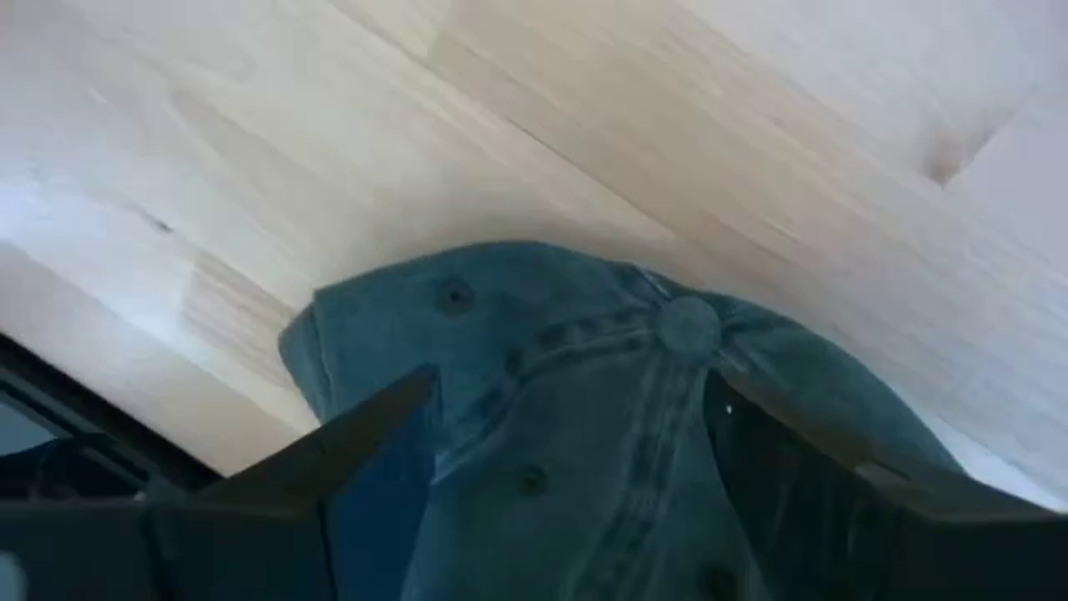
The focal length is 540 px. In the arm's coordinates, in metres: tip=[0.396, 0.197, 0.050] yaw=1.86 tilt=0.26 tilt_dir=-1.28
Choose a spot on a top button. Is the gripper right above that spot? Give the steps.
Top button: pixel (688, 333)
Where the gripper would land: (609, 319)
Error right in the image: about 0.021 m
Error up in the image: about -0.002 m
Image right, in the arm's axes = (cos(yaw), sin(yaw)) = (cos(1.86), sin(1.86)) = (-0.285, 0.958)
Image up, in the arm's axes = (-sin(yaw), cos(yaw)) = (-0.958, -0.285)
Move = error right * image right + error up * image up = 0.021 * (-0.285, 0.958) + (-0.002) * (-0.958, -0.285) = (-0.004, 0.021) m
New position = tip + move = (0.396, 0.197) + (-0.004, 0.021) = (0.392, 0.218) m
Distance to move = sqrt((-0.004)^2 + 0.021^2) = 0.021 m
Lined up (within 0.02 m)? 0.021 >= 0.02, so no
